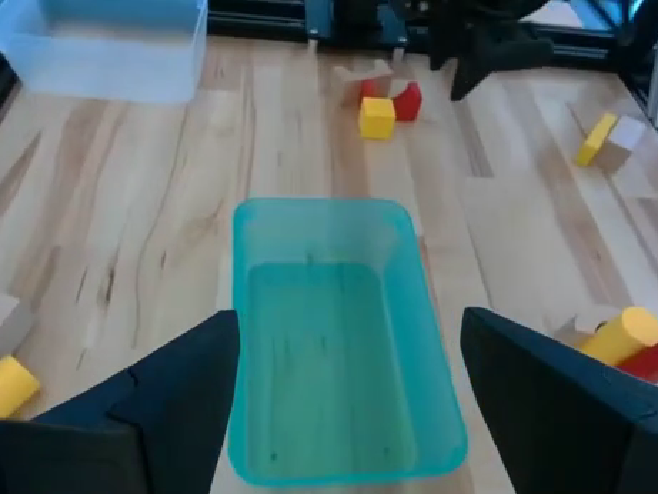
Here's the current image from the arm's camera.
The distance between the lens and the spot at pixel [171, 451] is 68 millimetres.
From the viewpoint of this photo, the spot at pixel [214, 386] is 86 millimetres away.
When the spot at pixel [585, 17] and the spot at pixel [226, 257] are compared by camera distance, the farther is the spot at pixel [585, 17].
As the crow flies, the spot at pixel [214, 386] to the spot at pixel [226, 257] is 293 millimetres.
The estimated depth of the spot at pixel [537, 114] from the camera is 555 millimetres.
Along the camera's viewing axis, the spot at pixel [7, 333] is 290 millimetres out.
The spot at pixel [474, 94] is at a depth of 561 millimetres.
